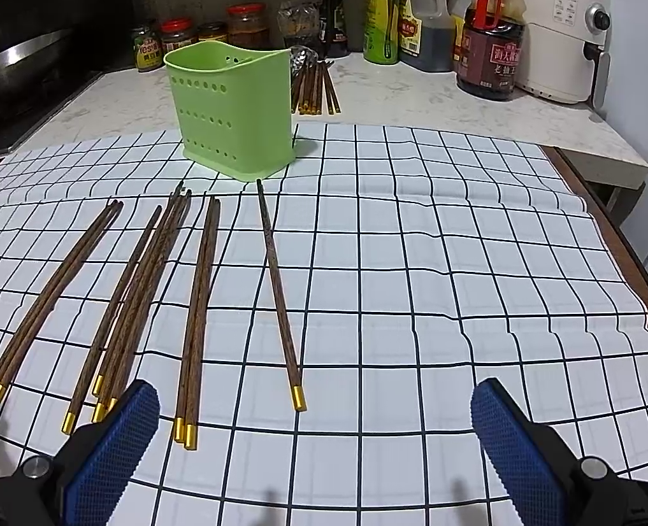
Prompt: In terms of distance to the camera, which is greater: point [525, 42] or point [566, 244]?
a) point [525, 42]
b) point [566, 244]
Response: a

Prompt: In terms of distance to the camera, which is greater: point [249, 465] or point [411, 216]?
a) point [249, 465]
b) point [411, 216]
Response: b

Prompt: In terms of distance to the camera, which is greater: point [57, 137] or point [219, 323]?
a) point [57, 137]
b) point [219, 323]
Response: a

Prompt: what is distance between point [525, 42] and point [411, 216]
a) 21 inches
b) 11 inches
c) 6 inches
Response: a

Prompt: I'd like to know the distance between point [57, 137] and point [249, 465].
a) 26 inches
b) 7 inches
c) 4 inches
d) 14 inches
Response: a

